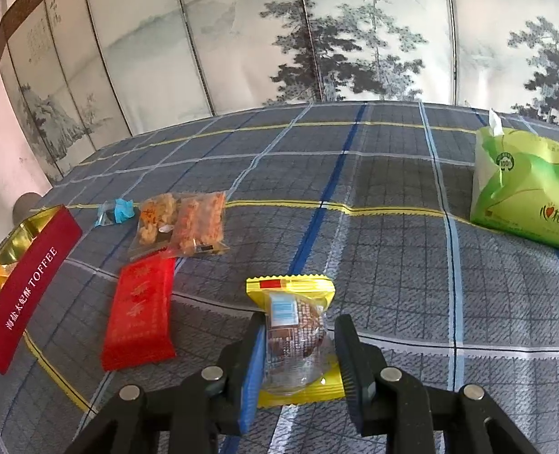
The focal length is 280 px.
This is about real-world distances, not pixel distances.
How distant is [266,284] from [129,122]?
1.443 m

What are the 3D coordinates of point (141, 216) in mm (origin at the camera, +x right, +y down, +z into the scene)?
(-138, -13, 253)

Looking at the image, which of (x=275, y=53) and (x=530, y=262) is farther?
(x=275, y=53)

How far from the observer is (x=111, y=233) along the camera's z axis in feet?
0.948

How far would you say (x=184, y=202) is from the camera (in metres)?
0.257

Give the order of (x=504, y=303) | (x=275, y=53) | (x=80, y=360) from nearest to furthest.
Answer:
(x=504, y=303)
(x=80, y=360)
(x=275, y=53)

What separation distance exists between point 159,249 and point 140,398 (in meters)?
0.176

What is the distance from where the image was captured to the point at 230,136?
44.3 centimetres

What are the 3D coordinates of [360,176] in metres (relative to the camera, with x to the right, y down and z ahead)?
(0.077, -0.049, 0.255)

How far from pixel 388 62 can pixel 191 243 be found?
897 mm

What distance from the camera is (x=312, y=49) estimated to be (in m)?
0.794

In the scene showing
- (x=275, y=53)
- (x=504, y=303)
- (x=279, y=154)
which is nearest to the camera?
(x=504, y=303)

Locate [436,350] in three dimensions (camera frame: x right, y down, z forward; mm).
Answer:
(79, 61, 114)

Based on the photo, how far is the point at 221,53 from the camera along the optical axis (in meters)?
0.912

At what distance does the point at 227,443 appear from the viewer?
0.101m

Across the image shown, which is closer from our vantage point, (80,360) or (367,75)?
(80,360)

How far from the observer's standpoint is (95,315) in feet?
0.622

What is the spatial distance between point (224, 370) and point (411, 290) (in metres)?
0.116

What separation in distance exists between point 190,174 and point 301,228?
8.19 inches

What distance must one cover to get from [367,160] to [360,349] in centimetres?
23.2

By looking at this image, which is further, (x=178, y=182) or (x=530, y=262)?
(x=178, y=182)

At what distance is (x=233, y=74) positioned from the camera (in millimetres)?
964

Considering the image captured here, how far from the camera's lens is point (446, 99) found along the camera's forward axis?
78.4 centimetres
